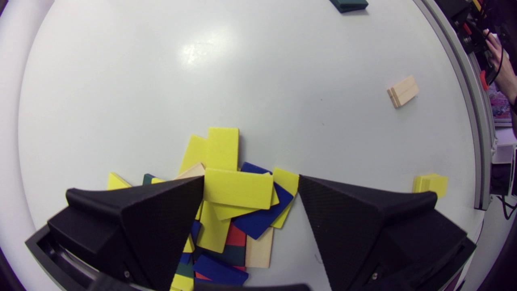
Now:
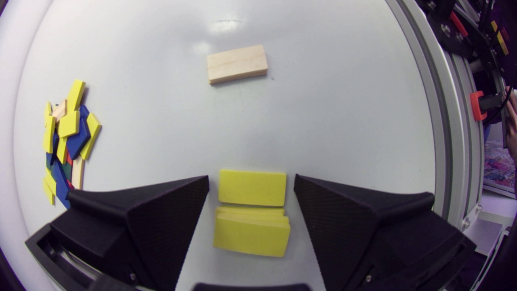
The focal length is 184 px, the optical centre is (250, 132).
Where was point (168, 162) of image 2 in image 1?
[386, 175]
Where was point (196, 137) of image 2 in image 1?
[399, 148]
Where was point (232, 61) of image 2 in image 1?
[405, 89]
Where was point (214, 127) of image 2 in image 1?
[405, 137]
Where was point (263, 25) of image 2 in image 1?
[398, 55]
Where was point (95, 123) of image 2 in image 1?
[295, 177]
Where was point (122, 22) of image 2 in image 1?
[251, 41]
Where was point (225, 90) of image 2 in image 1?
[402, 110]
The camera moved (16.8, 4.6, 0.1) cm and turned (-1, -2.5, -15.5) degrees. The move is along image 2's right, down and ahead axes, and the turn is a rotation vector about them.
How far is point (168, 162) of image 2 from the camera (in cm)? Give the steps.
Same point in image 1: (386, 175)
Lens distortion: too large to triangulate
Depth by eye ≈ 12.0 cm
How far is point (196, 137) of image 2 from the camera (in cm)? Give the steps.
Same point in image 1: (399, 148)
Lens distortion: too large to triangulate
Depth by eye ≈ 12.1 cm
